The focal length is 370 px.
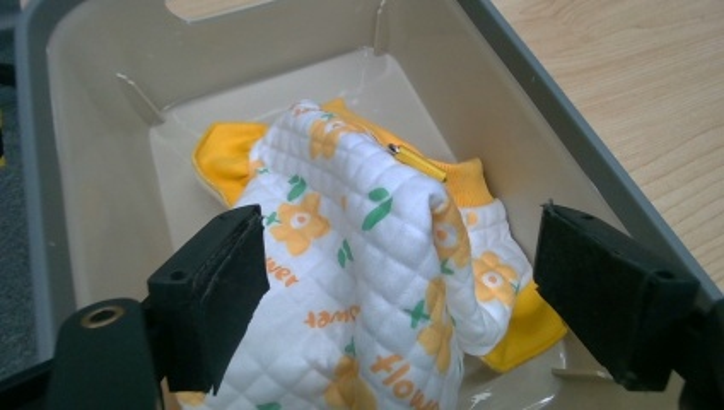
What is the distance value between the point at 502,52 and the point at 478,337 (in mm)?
123

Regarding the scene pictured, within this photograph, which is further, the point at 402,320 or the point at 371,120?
the point at 371,120

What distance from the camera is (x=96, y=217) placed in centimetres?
14.8

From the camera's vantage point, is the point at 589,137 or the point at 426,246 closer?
the point at 426,246

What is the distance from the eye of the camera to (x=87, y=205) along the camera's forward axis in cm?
14.5

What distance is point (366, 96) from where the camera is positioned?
0.829 ft

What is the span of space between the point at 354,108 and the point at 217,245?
189mm

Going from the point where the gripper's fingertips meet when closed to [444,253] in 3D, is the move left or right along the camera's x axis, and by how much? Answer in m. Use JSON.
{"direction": "right", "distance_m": 0.018}

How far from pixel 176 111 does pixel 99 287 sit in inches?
5.65

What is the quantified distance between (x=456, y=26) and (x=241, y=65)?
136 mm

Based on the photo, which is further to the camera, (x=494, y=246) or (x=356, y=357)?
(x=494, y=246)

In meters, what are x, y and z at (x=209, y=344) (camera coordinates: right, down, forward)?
(-0.028, 0.026, 0.068)

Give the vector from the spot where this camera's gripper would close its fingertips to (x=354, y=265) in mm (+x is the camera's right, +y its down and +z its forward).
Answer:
(-12, 13, 13)

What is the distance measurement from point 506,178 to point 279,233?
11.7 centimetres

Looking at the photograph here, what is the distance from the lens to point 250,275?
8.7cm

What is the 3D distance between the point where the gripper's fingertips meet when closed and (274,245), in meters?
0.065

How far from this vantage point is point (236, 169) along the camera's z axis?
0.658 feet

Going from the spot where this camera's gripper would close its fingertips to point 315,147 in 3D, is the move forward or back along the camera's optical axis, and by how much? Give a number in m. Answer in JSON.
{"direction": "forward", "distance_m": 0.050}

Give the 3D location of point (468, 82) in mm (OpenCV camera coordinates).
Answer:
(56, -64, 194)

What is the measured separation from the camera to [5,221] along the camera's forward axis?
2.803 ft

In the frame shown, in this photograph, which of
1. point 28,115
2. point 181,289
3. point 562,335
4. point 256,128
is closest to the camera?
point 181,289

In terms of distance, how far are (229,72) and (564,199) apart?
0.683ft

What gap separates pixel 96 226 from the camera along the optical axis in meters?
0.146

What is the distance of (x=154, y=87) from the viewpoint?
0.736ft

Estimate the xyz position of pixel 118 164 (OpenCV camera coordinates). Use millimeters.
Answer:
(-123, -20, 185)

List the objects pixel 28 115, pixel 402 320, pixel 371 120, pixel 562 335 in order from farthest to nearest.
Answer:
pixel 371 120, pixel 562 335, pixel 28 115, pixel 402 320

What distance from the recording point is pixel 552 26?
0.942 ft
